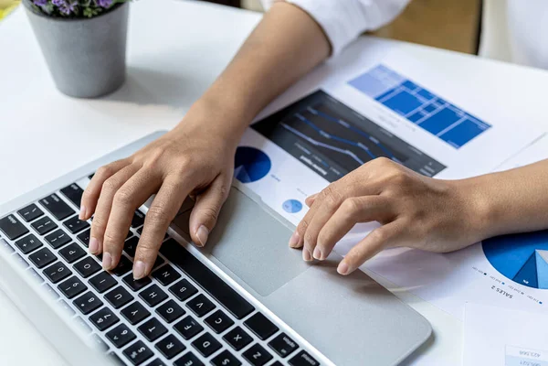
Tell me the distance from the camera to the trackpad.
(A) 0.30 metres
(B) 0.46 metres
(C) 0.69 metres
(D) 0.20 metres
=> (C) 0.69 metres
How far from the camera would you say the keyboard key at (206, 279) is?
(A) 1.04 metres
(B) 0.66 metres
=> (B) 0.66 metres
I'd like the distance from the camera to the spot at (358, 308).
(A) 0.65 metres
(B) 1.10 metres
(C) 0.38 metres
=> (A) 0.65 metres
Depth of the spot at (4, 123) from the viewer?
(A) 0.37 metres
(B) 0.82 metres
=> (B) 0.82 metres
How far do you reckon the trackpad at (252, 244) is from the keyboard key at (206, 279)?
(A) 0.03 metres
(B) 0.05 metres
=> (B) 0.05 metres
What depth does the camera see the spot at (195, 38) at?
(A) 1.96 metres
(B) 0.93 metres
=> (B) 0.93 metres
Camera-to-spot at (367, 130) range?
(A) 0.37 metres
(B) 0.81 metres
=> (B) 0.81 metres
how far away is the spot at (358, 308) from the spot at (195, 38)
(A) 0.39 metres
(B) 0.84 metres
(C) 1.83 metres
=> (A) 0.39 metres
